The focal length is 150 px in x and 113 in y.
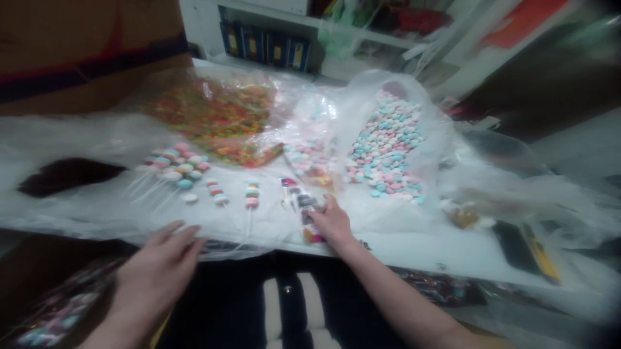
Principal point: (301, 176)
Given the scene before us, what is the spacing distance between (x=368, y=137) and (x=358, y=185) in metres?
0.244

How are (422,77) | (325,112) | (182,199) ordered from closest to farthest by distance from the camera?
(182,199)
(325,112)
(422,77)

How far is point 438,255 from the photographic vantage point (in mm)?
374

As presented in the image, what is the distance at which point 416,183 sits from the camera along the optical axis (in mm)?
480

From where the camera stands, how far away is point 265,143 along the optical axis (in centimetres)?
44.0

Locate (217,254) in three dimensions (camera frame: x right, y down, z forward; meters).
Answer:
(-0.160, 0.197, 0.294)

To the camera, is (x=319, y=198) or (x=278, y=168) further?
(x=278, y=168)

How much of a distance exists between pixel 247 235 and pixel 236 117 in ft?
1.706

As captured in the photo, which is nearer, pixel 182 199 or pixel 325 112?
pixel 182 199

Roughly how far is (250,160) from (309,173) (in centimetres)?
17.4

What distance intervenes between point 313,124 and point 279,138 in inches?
4.73

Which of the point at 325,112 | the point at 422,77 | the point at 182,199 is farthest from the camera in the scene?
the point at 422,77

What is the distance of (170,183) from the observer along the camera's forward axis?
0.366 meters

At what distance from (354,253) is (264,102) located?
0.640 metres

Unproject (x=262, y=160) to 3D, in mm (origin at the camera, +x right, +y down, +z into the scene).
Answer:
(-112, -61, 445)

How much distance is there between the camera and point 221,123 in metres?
0.546

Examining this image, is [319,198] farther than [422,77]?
No

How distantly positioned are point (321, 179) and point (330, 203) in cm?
10.7

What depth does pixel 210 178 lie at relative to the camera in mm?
405

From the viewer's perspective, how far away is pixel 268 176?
435mm

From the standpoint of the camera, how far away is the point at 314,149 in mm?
477

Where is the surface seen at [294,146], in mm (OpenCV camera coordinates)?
(-21, -123, 473)

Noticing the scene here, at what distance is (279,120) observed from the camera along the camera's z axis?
0.519 metres
